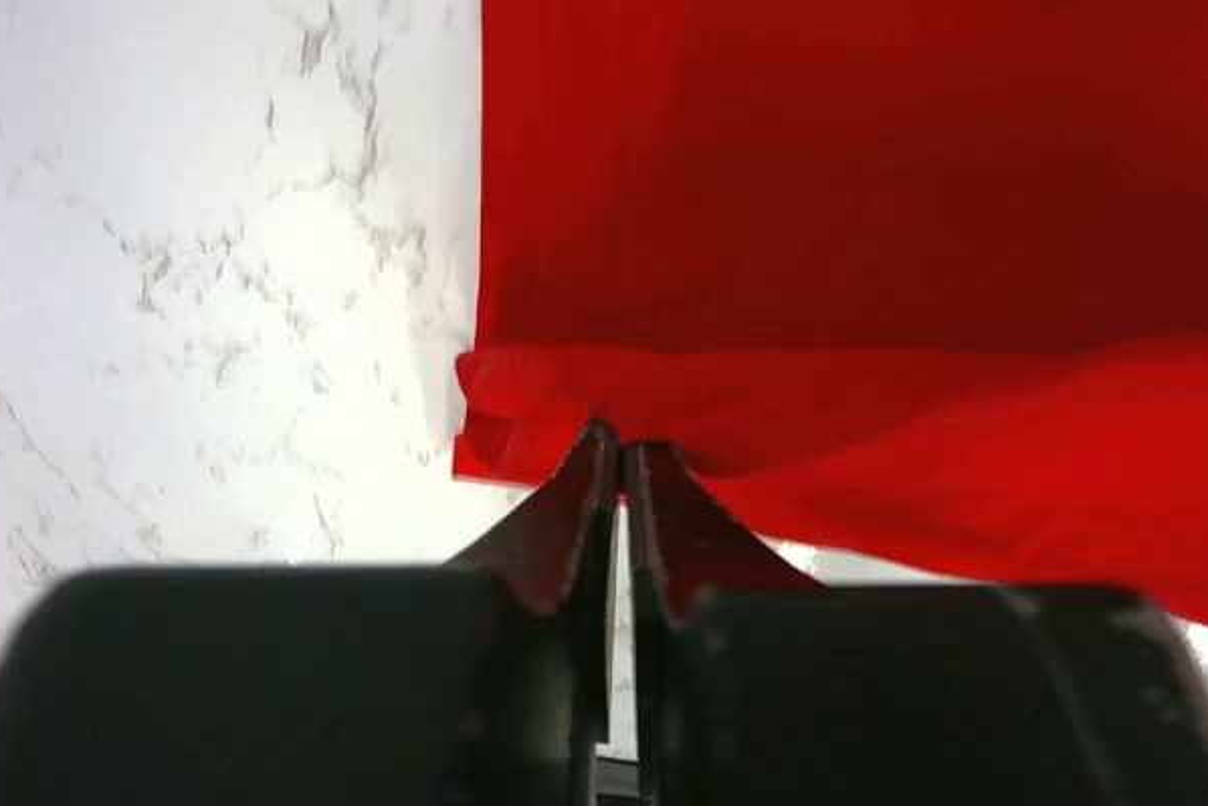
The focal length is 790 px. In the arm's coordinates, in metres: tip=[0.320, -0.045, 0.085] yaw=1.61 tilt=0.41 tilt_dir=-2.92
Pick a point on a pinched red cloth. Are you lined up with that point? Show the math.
Pinched red cloth: pixel (873, 140)
Going straight down, the gripper lands at: (646, 273)
Offset right in the picture ≈ 0.054 m
Offset up in the picture ≈ 0.037 m
Picture right, in the arm's axes = (cos(yaw), sin(yaw)) = (cos(1.61), sin(1.61)) = (-0.039, 0.999)
Picture up, in the arm's axes = (-sin(yaw), cos(yaw)) = (-0.999, -0.039)
Move = offset right × picture right + offset up × picture up = 0.054 × (-0.039, 0.999) + 0.037 × (-0.999, -0.039) = (-0.039, 0.053) m
Goal = tip + move = (0.320, -0.045) + (-0.039, 0.053) = (0.281, 0.008) m
Length of the move = √((-0.039)² + 0.053²) = 0.066 m
Lined up (within 0.02 m)? 0.066 ≥ 0.02, so no
